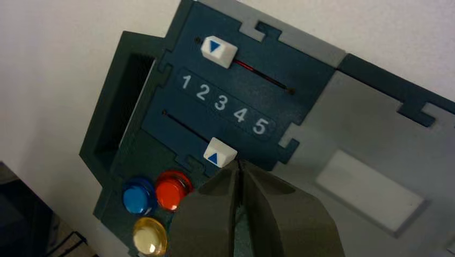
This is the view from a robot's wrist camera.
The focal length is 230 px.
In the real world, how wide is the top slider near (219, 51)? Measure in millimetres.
It's about 13 mm across.
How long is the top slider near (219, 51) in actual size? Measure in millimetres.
20 mm end to end.
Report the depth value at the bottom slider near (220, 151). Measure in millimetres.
The camera is 143 mm from the bottom slider near (220, 151).
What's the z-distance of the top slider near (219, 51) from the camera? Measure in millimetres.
I'd estimate 130 mm.
